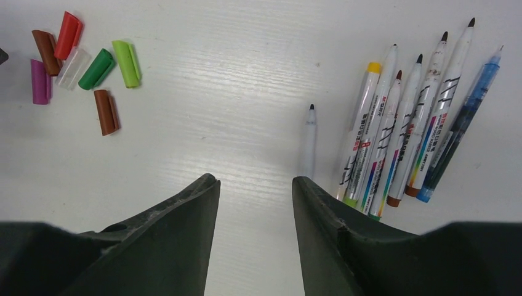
Tell me the distance from the viewpoint to the pen at column 490, row 69. I need it in centimetres.
=> about 18.7 cm
Tell me the actual length of the red cap at column 71, row 24. I need it in centimetres.
=> about 3.9 cm
